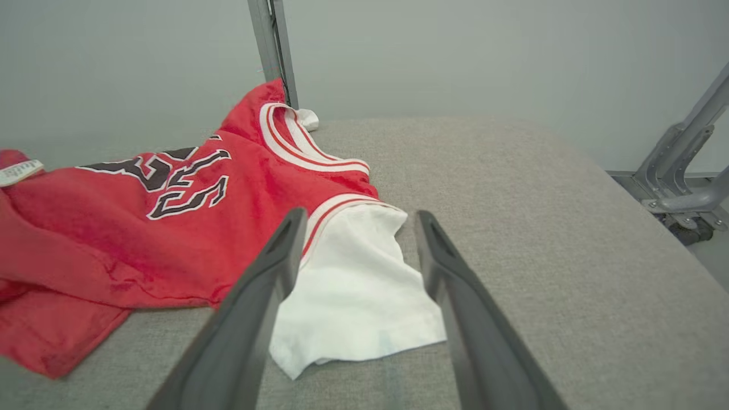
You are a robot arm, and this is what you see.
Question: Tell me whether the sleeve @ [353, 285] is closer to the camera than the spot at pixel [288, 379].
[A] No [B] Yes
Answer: [A]

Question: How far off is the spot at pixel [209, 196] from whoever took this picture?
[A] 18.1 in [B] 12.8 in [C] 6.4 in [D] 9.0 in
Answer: [D]

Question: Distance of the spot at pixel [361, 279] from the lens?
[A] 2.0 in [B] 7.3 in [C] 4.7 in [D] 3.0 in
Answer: [B]

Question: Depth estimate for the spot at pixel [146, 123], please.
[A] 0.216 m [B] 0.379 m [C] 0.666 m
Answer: [C]

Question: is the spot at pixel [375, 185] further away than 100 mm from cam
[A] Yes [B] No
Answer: [A]

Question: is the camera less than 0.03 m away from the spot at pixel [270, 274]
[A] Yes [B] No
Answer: [B]

